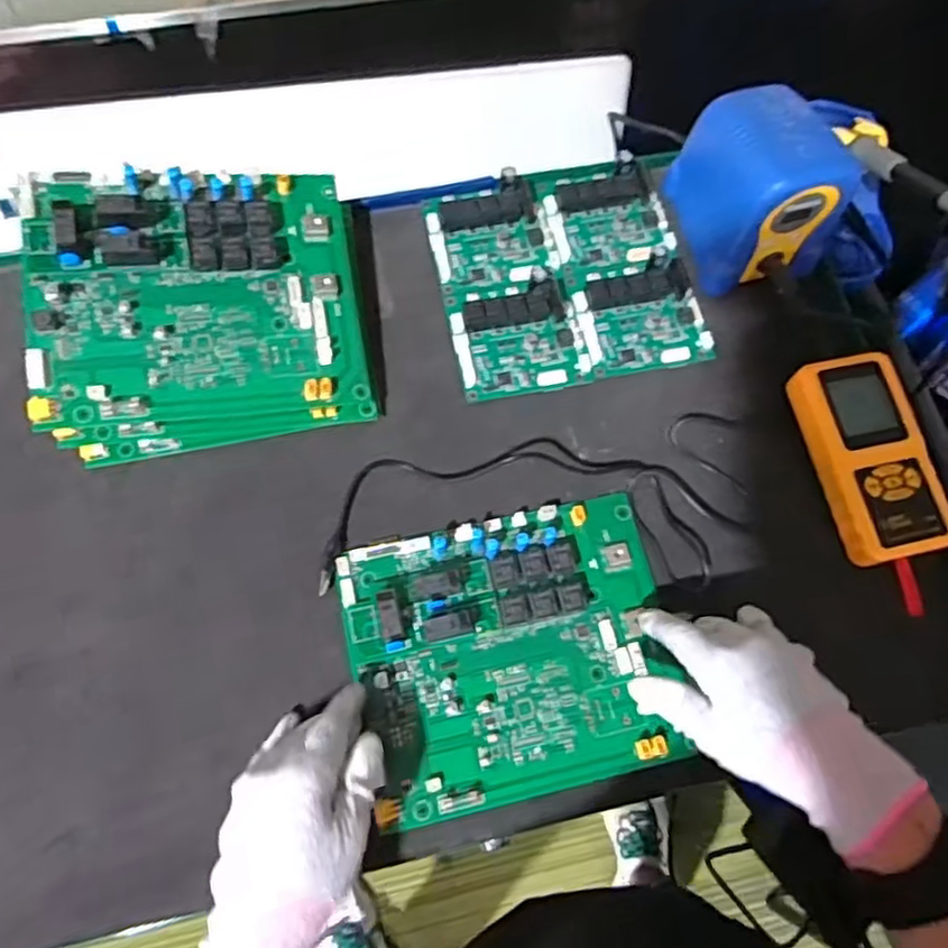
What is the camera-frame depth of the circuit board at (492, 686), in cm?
45.8
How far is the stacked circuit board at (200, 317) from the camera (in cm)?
49.3
